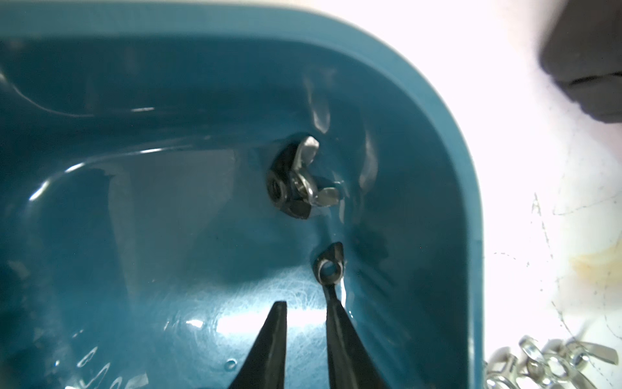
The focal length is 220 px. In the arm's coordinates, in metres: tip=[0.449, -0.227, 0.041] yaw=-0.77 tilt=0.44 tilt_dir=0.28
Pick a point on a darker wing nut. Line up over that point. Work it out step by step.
Darker wing nut: at (329, 269)
Spot straight below the gripper: (297, 286)
Offset right in the picture ≈ 0.016 m
Offset up in the picture ≈ 0.009 m
Picture right, in the arm's axes = (cos(yaw), sin(yaw)) = (cos(-0.77), sin(-0.77)) = (0.718, -0.696)
Picture up, in the arm's axes = (-sin(yaw), cos(yaw)) = (0.696, 0.718)
Move = offset right × picture right + offset up × picture up = 0.016 × (0.718, -0.696) + 0.009 × (0.696, 0.718) = (0.018, -0.005) m
New position = tip + move = (0.449, -0.227) + (0.018, -0.005) = (0.467, -0.232) m
Distance to move = √(0.018² + (-0.005)²) = 0.019 m
Lined up already (within 0.02 m)? 0.019 < 0.02, so yes
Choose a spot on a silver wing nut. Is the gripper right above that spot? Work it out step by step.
Silver wing nut: at (312, 191)
Spot straight below the gripper: (297, 286)
Offset right in the picture ≈ 0.005 m
Offset up in the picture ≈ 0.049 m
Picture right, in the arm's axes = (cos(yaw), sin(yaw)) = (cos(-0.77), sin(-0.77)) = (0.718, -0.696)
Picture up, in the arm's axes = (-sin(yaw), cos(yaw)) = (0.696, 0.718)
Move = offset right × picture right + offset up × picture up = 0.005 × (0.718, -0.696) + 0.049 × (0.696, 0.718) = (0.038, 0.032) m
New position = tip + move = (0.449, -0.227) + (0.038, 0.032) = (0.487, -0.195) m
Distance to move = √(0.038² + 0.032²) = 0.050 m
Lined up (within 0.02 m)? 0.050 ≥ 0.02, so no
